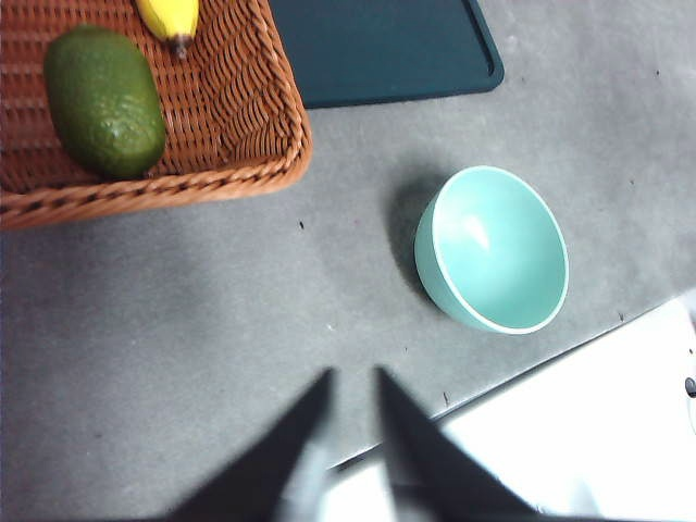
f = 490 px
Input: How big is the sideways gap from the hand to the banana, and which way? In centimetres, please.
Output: 10.9 centimeters left
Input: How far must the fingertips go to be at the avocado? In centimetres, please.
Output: 20.7 centimeters
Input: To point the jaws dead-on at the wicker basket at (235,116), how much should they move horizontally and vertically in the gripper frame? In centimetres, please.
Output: 7.6 centimeters left, 4.8 centimeters up
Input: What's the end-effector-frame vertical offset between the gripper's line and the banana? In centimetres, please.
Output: 10.2 centimeters up
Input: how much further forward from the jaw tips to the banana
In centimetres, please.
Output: 21.3 centimeters
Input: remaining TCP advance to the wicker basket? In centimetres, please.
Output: 21.5 centimeters
